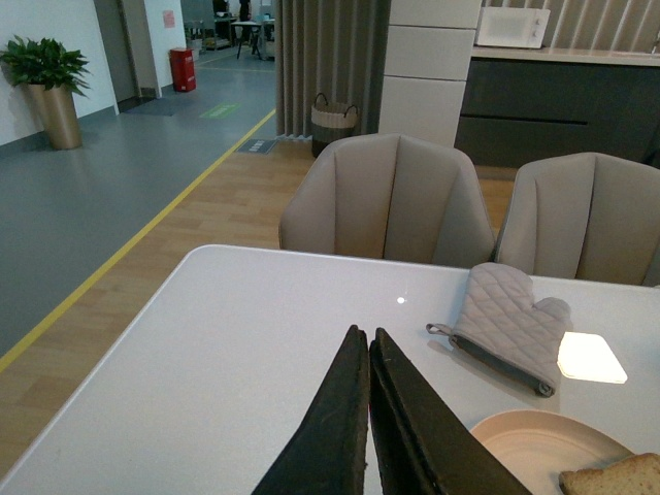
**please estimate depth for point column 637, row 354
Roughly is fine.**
58 centimeters.

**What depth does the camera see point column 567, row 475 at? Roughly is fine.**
40 centimeters.

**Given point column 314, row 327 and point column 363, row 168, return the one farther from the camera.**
Point column 363, row 168.

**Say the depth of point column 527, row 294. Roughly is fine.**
65 centimeters.

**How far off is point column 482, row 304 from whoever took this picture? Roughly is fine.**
63 centimeters.

